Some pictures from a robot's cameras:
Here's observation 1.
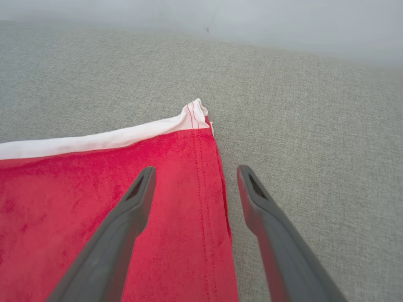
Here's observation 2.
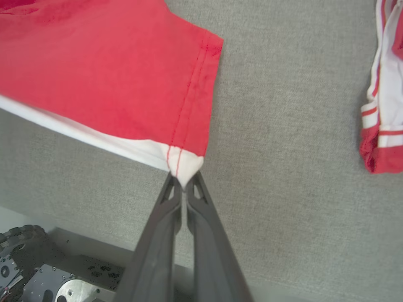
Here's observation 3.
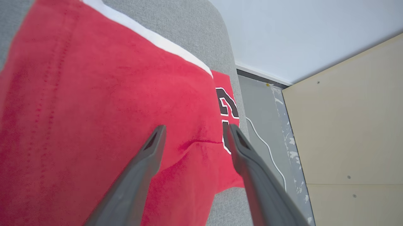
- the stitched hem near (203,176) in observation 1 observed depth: 6.5 inches
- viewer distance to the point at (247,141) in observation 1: 7.1 inches
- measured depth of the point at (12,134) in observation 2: 8.6 inches
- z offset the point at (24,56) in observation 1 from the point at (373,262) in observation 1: 5.3 inches
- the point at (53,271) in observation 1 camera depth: 5.5 inches
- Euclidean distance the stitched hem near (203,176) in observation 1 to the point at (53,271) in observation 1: 5.1 inches
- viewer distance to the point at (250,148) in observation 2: 7.3 inches
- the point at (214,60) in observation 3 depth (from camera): 10.8 inches
